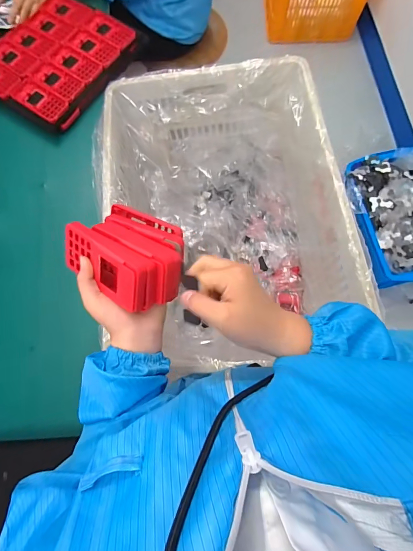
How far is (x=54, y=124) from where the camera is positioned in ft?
2.286

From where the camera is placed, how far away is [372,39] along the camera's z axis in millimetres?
1553

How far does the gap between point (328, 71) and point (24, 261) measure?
1.750 metres

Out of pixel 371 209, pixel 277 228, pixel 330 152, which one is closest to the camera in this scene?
pixel 330 152

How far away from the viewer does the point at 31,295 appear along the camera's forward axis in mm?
673

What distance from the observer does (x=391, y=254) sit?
118.3 centimetres

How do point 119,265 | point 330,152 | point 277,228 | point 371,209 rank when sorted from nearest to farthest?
point 119,265 < point 330,152 < point 277,228 < point 371,209

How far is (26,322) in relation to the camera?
0.661m

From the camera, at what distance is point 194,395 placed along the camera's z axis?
0.987 ft

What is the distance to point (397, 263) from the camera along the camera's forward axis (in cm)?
117.9

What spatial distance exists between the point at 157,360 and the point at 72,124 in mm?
624

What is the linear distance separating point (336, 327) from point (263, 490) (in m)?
0.180

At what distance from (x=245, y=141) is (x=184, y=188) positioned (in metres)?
0.238

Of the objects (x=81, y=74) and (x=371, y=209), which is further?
(x=371, y=209)

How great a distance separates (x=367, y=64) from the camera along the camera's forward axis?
1563 millimetres

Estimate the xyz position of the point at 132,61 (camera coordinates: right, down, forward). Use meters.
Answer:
(-0.273, -0.793, 1.124)

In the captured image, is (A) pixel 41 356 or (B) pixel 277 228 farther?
(B) pixel 277 228

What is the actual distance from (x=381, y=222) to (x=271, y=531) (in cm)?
123.1

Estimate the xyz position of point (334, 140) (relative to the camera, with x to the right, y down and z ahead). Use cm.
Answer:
(65.0, -69.2, 160.7)

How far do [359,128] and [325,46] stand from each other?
50.1cm

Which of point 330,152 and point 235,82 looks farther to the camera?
point 235,82

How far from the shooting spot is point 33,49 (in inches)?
27.72

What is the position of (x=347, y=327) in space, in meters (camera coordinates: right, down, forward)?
(0.134, 0.048, 0.316)
